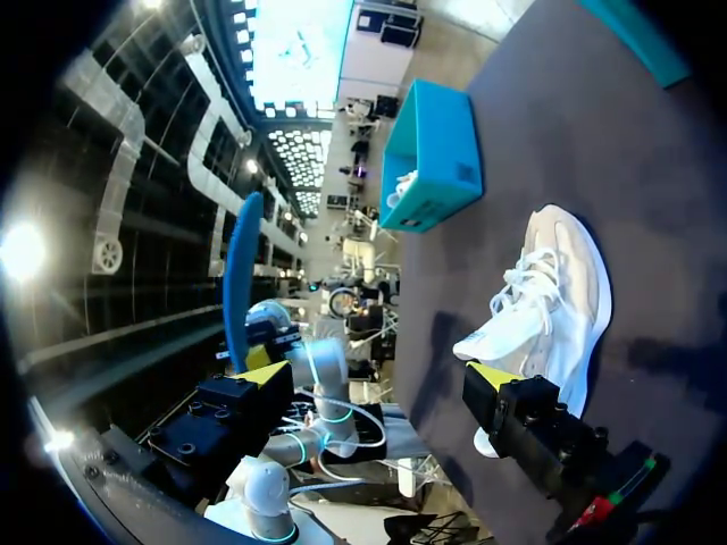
> Estimate the camera's range to pixel (280,207). Round it.
6.8 meters or so.
> How far away does pixel (408,147) sit from the point where this was shot? Round it.
Its depth is about 0.7 meters.
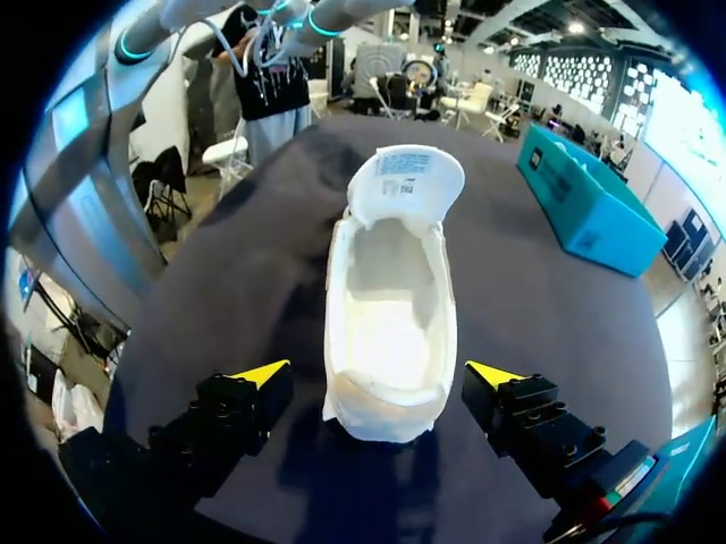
> Estimate the camera's range to pixel (191,166). Round it.
1.9 meters or so.
> How far away does pixel (413,92) sit from the point where this was shot? Round it.
Its depth is about 2.1 meters.
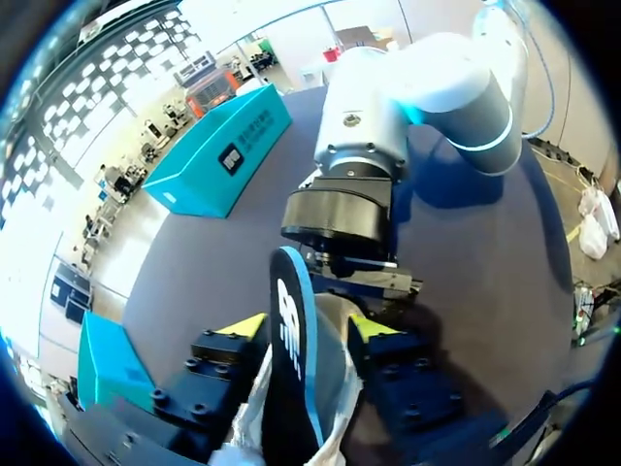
> Estimate the camera's range to pixel (417,243). Round it.
0.2 meters or so.
> How far away does pixel (178,359) sit from the point where this was shot? Round it.
Its depth is about 0.3 meters.
